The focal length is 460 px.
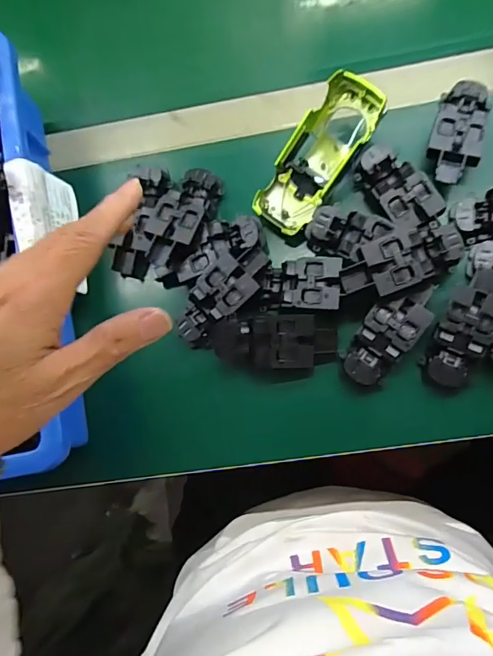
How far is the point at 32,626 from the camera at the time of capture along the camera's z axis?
954mm

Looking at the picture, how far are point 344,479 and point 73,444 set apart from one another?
0.488 meters

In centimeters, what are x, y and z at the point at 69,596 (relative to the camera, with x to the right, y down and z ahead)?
(-39.3, 60.3, 100.0)

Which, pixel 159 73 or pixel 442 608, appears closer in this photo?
pixel 442 608

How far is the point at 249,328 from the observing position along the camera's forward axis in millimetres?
379

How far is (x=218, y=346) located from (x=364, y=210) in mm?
180

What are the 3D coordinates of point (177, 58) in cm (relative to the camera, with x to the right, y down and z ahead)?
(-7.7, -31.0, 57.0)

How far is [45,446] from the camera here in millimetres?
324

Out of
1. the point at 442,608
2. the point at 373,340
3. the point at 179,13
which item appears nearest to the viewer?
the point at 442,608

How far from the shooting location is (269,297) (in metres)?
0.388

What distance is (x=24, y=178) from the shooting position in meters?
0.382

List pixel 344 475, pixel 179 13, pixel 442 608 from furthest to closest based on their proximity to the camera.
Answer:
pixel 344 475
pixel 179 13
pixel 442 608

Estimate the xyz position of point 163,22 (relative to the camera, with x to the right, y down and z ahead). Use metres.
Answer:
(-0.091, -0.341, 0.557)

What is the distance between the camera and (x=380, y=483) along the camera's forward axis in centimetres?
71.4

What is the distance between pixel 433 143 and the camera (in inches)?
15.28

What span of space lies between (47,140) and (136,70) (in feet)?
0.528

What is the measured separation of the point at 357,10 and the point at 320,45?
0.157 feet

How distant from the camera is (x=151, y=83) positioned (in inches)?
22.59

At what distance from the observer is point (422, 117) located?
1.388 feet

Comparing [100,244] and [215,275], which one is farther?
[215,275]

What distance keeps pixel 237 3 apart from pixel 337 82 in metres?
0.244

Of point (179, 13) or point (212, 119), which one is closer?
point (212, 119)

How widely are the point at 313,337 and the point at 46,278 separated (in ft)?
0.747
